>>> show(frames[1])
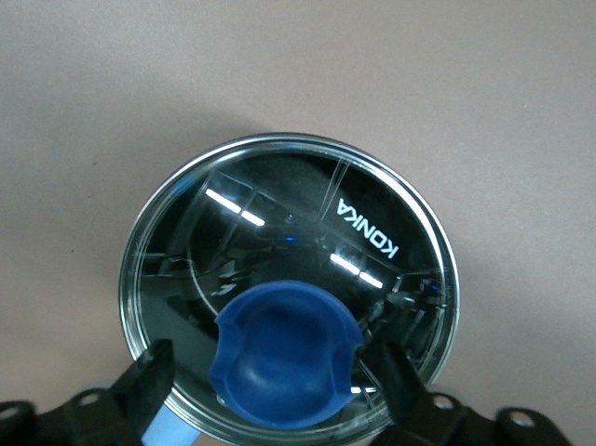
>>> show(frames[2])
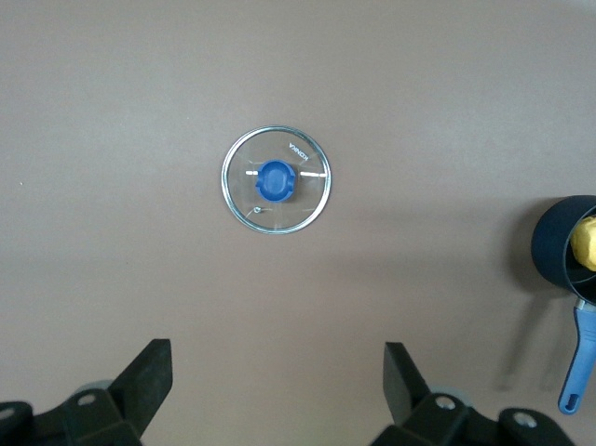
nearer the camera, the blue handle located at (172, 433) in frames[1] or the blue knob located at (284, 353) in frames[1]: The blue knob
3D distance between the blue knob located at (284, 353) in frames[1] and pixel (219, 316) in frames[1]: 32 mm
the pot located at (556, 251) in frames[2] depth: 535 mm
